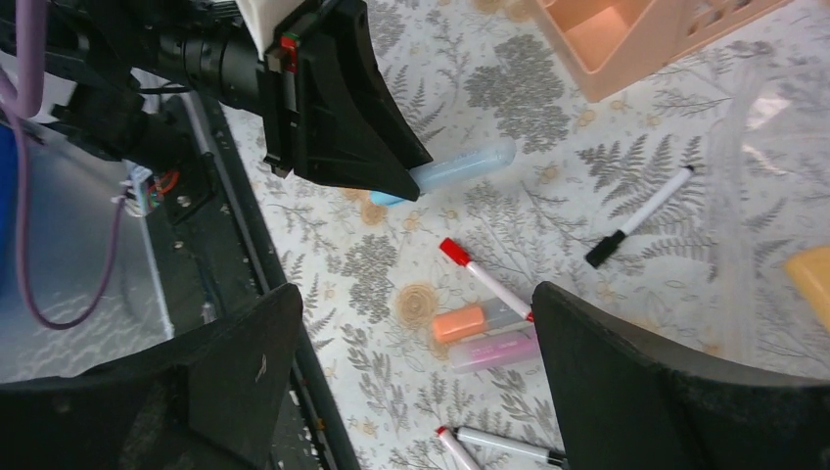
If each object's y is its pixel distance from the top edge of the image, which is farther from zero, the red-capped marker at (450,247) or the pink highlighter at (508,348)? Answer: The pink highlighter
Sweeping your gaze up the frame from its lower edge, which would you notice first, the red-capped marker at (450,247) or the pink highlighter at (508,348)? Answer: The pink highlighter
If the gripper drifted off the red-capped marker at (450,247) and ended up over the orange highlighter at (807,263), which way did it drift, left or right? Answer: Right
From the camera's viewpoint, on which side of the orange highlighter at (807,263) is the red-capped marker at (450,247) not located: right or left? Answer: Right
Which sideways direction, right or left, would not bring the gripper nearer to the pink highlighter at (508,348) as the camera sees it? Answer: Left
